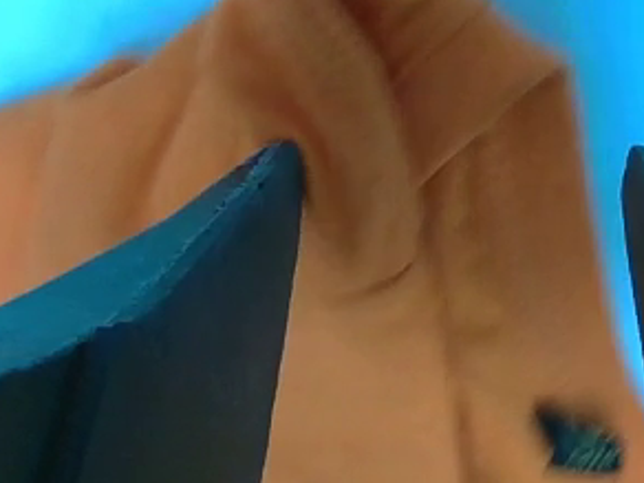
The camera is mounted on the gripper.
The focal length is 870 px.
how far away is the point at <173, 329> from the camera in this shot
I need it in inches. Round it.
4 in.

Please tell me the depth of the point at <376, 140> as seen from the camera. I need it in inches. Round it.
The camera is 7 in from the point at <376, 140>.

How far is the point at <95, 387> from me, looking through this camera? I need it in inches. Round it.
Maybe 3 in.

Estimate how far from the lens the point at <60, 345> is. I need it in inches. Round it.
3 in or so.

